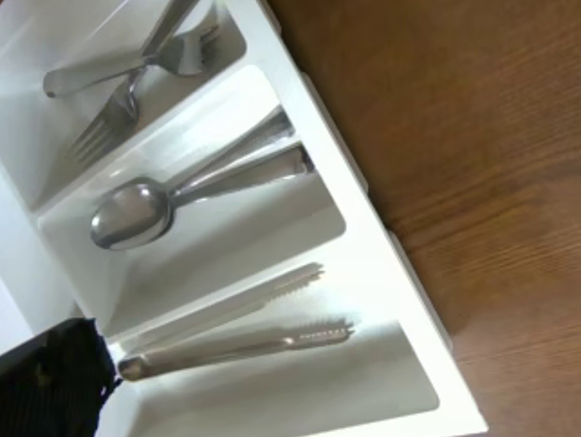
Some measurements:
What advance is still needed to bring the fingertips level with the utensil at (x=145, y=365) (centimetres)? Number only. 26.7
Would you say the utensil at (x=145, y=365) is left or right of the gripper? left
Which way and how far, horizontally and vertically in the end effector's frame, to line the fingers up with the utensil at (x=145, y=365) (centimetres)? left: 18.5 / down: 28.2
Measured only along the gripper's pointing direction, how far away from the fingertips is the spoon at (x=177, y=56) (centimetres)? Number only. 27.1
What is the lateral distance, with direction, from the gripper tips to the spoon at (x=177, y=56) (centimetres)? left: 12.5
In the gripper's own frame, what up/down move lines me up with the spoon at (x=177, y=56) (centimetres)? down: 3.3
